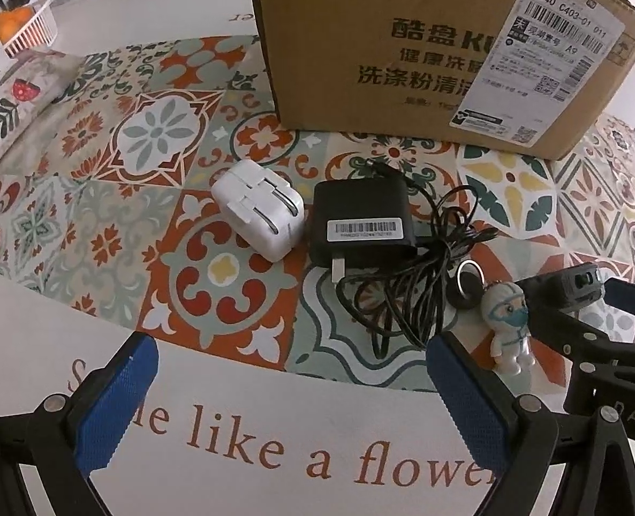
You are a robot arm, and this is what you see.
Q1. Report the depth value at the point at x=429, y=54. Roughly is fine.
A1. 15cm

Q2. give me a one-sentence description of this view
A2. A robot gripper with blue-padded fingers is open over a tile-patterned tabletop holding a white charger, a black power adapter with a bundled cable, a small figure keychain and a cardboard box.

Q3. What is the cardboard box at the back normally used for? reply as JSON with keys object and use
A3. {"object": "cardboard box", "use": "packing and shipping goods"}

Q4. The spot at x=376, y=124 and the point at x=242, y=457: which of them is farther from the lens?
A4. the spot at x=376, y=124

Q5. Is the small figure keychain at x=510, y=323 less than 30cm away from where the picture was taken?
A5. yes

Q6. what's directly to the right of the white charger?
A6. a black power adapter

